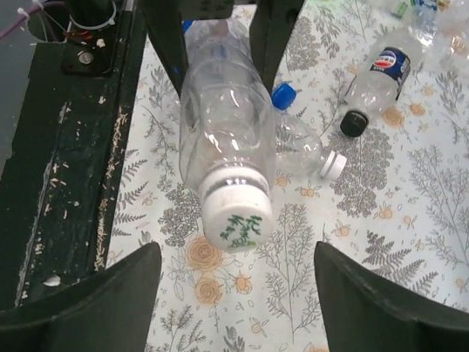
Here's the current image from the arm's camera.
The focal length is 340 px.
> If something were placed exactly halfway between the dark cap at (x=356, y=121) and the white cap at (x=237, y=215), would it appear to the right of the dark cap at (x=356, y=121)?
no
> Which direction, left or right, in the camera's frame, would you tell someone to slide the gripper so it sits level with the blue cap at (x=284, y=95) side to side?
right
> Suppose someone rolled the blue cap at (x=284, y=95) directly at the dark cap at (x=356, y=121). Would it head toward the left or right of the photo?
right
